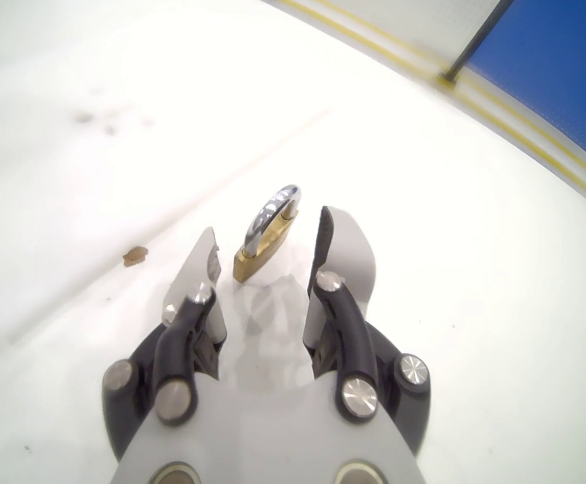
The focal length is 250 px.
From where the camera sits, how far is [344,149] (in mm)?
221

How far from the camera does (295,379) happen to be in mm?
135

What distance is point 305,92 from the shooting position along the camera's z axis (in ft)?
0.80

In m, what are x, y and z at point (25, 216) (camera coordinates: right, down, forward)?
(-0.162, -0.015, 0.128)

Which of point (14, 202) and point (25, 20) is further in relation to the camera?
point (25, 20)

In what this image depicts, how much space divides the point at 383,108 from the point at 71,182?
289mm

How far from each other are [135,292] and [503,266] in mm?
276

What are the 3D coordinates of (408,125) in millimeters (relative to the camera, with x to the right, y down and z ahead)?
(122, -123, 261)

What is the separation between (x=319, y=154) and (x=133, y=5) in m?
0.29

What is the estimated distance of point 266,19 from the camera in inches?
11.49

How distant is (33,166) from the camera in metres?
0.14

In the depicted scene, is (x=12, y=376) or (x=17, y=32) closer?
(x=12, y=376)

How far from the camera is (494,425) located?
6.16 inches

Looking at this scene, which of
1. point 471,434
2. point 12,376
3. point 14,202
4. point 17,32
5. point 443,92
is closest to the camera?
point 12,376

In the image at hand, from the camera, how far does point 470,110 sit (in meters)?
1.52

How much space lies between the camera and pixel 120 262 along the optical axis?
13.3 cm

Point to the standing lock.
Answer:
(260, 259)
